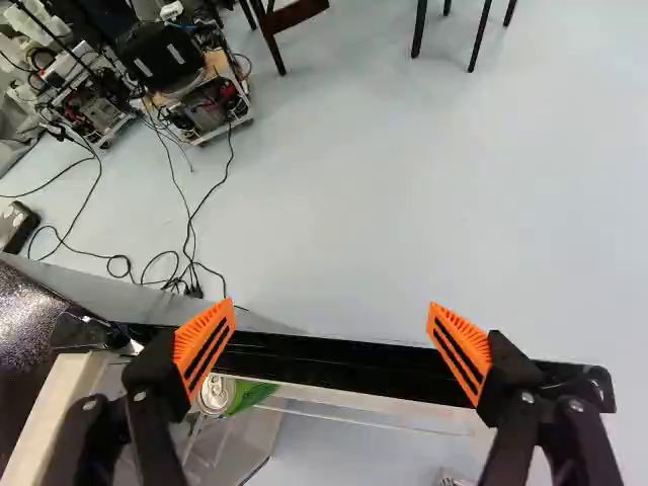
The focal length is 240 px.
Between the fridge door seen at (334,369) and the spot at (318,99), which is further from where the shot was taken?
spot at (318,99)
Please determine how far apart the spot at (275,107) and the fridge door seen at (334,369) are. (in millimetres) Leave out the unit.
1729
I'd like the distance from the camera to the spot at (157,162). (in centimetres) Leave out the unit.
163
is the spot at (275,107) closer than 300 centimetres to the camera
yes
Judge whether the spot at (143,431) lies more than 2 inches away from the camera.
yes
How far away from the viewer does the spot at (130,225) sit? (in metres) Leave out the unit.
1.49
